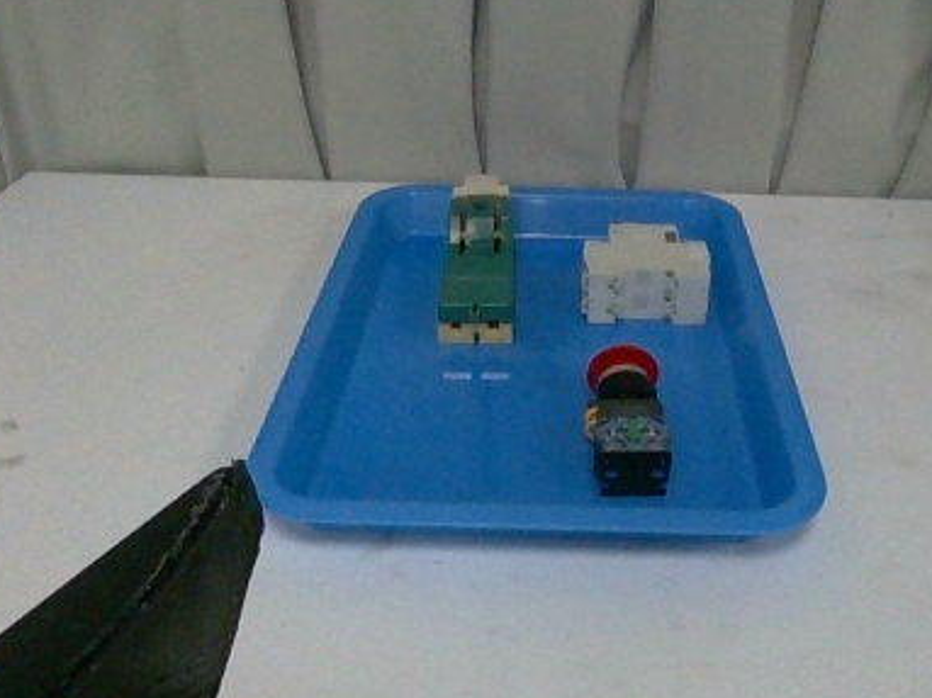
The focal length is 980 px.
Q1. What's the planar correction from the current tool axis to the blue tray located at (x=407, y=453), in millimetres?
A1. Left by 80 millimeters, down by 257 millimeters

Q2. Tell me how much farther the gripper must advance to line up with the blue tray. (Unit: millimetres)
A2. ~304 millimeters

